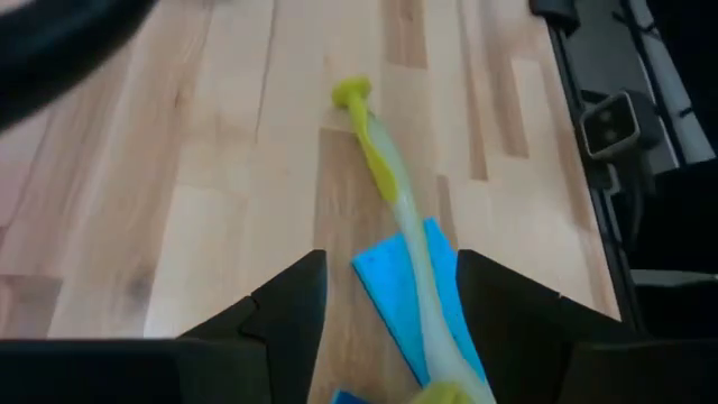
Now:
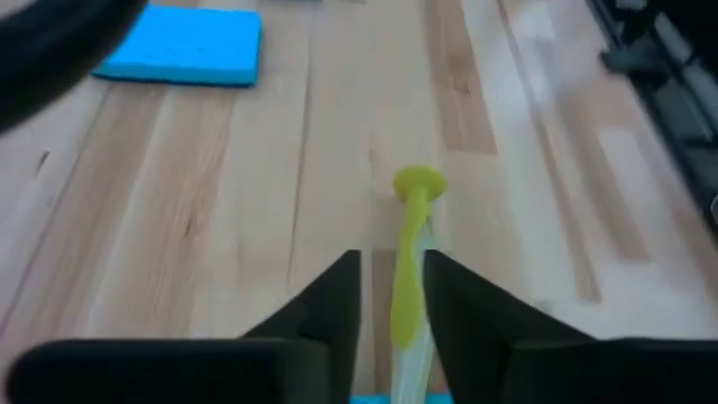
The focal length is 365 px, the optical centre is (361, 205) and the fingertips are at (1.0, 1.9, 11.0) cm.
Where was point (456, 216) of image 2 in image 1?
[389, 111]
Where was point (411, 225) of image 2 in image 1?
[357, 116]
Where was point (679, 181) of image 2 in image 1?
[566, 105]
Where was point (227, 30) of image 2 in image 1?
out of view
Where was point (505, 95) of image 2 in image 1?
[441, 23]
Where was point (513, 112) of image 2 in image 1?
[446, 37]
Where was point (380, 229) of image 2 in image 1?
[329, 115]
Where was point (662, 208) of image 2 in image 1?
[548, 122]
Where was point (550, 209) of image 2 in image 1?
[462, 113]
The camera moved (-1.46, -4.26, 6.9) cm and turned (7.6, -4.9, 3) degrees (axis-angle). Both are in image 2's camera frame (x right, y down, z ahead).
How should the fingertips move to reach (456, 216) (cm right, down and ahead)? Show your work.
In image 1: (389, 111)
Lens distortion: small
With the camera's turn undone = (389, 111) rotated by (-7.6, 4.9, -3) degrees = (416, 158)
Disparity in y = 158 - 216 = -58 px
Pixels from centre = 158 - 205 = -47 px
Depth = (focal length * move down - pixels from centre * move ahead) / disparity = (365 * (-4.26) - (-47) * 6.9) / (-58) = (-1554.9 - (-324.3)) / (-58) = -1230.6 / (-58) = 21.2 cm
Right of the camera = (x - centre x) * depth / focal length = (456 - 361) * 21.2 / 365 = 5.5 cm
Down from the camera = (y - centre y) * depth / focal length = (216 - 205) * 21.2 / 365 = 0.6 cm
From the fingertips = (right, down, depth) - fingertips = (5.5, 0.6, 21.2) - (1.0, 1.9, 11.0) = (4.5, -1.3, 10.2) cm
Is that point where the fingertips would close? no
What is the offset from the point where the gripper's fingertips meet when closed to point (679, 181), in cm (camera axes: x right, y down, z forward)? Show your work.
In image 1: (566, 105)
Lens distortion: small
With the camera's turn undone = (566, 105) rotated by (-7.6, 4.9, -3) degrees = (598, 140)
Disparity in x = 598 - 679 = -81 px
Pixels from centre = 598 - 361 = 237 px
Depth = (focal length * move right - pixels from centre * move ahead) / disparity = (365 * (-1.46) - 237 * 6.9) / (-81) = (-532.9 - 1635.3) / (-81) = -2168.2 / (-81) = 26.8 cm
Right of the camera ~ 23.7 cm
Down from the camera ~ -1.8 cm
From the fingertips = (right, down, depth) - fingertips = (23.7, -1.8, 26.8) - (1.0, 1.9, 11.0) = (22.7, -3.7, 15.8) cm
Is that point where the fingertips would close? no
